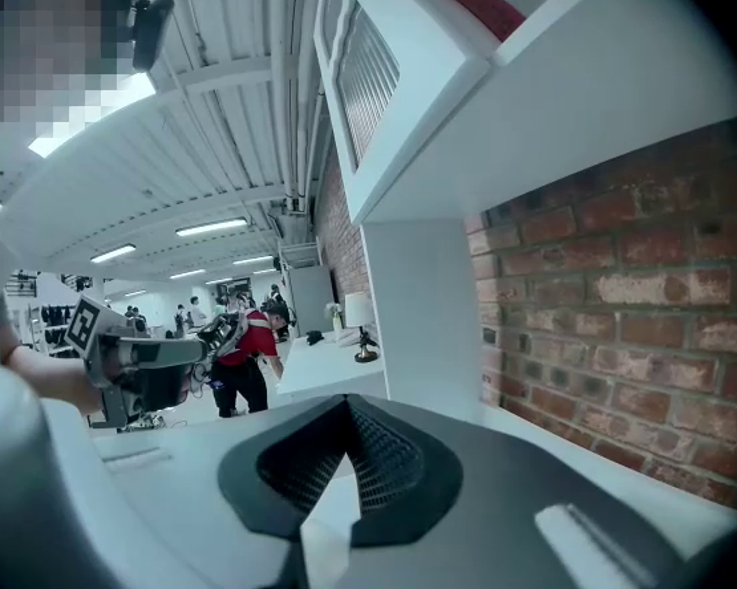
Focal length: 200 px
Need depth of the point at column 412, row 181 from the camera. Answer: Roughly 0.7 ft.
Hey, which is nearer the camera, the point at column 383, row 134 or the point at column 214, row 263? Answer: The point at column 383, row 134 is closer.
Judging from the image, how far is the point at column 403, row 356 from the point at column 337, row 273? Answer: Roughly 6.2 ft in a straight line.
